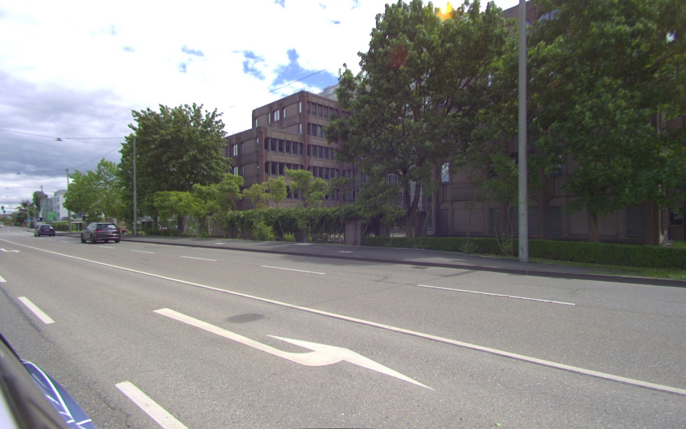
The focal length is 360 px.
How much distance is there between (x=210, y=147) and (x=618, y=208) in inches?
1441

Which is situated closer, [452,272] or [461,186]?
[452,272]

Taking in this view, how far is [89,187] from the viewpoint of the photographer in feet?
166

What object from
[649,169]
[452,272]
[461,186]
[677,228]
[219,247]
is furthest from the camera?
[677,228]

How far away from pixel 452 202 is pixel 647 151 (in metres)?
14.6

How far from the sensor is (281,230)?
23.1 meters

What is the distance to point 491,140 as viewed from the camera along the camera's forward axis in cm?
1485

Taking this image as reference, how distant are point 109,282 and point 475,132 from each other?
1389 centimetres

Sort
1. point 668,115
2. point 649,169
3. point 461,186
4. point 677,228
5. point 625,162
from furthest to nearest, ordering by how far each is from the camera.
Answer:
point 677,228 > point 461,186 > point 668,115 > point 649,169 > point 625,162

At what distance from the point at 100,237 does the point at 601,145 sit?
98.4 ft

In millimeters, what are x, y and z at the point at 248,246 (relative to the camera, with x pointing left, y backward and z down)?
(4981, -20023, 1838)

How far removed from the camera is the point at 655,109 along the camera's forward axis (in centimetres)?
1087

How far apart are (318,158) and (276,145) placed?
7.41 m

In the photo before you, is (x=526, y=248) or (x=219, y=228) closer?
(x=526, y=248)

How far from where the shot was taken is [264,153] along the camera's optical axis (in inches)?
1786

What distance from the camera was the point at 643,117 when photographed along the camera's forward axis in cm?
1087

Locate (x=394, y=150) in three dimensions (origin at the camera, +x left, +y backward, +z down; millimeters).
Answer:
(-2519, -15789, -2698)

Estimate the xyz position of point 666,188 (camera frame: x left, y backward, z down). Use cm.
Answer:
(-1017, -1103, -73)

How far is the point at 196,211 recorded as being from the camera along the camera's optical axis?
99.9ft

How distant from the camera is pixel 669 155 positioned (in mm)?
14378

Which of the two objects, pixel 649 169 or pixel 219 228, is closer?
pixel 649 169

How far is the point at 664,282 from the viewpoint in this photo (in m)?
7.88

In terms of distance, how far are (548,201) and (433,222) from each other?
26.6 feet
